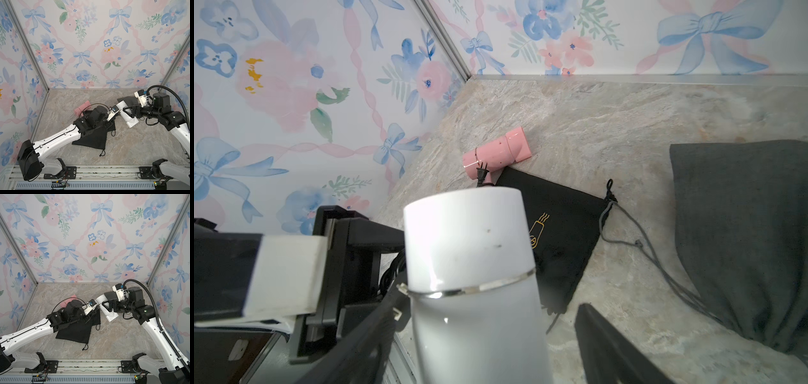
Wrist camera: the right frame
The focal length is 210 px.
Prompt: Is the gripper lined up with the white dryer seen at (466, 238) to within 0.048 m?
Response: Yes

